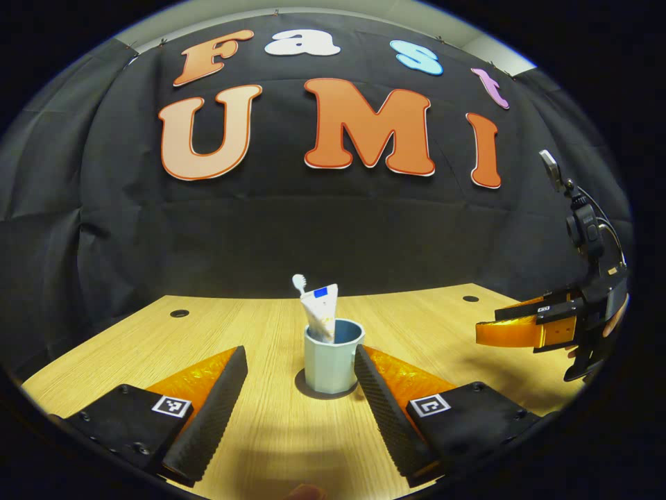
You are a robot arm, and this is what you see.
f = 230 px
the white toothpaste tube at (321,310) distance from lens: 9.4 inches
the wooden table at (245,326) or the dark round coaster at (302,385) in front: The dark round coaster
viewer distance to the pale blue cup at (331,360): 9.5 inches
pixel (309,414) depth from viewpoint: 8.4 inches
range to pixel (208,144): 18.2 inches
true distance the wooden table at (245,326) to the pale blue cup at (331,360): 11.5 inches
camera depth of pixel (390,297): 25.7 inches
